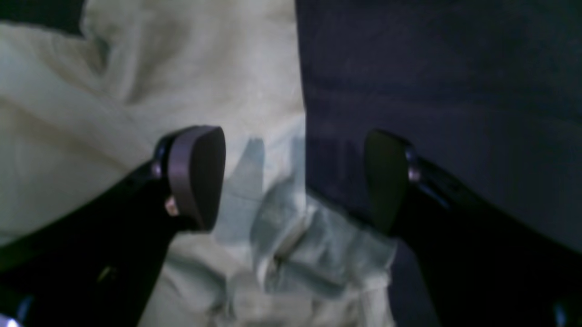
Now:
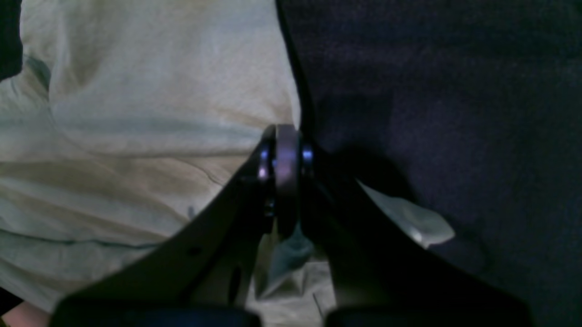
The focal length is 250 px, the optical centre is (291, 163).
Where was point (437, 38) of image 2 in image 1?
[377, 82]
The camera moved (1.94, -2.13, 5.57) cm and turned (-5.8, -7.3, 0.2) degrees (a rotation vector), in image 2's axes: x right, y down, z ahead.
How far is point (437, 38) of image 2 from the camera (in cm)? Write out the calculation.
Same point in image 1: (377, 82)
Lens distortion: small
With the camera's turn undone = (377, 82) rotated by (5.8, 7.3, -0.2) degrees = (419, 47)
Shift in x = 419 − 437 = -18 px
Pixels from centre = 419 − 291 = 128 px
Depth = (focal length × move right − pixels from centre × move ahead) ÷ shift = (250 × 1.94 − 128 × 5.57) ÷ (-18) = (485 − 712.96) ÷ (-18) = -227.96 ÷ (-18) = 12.7 cm
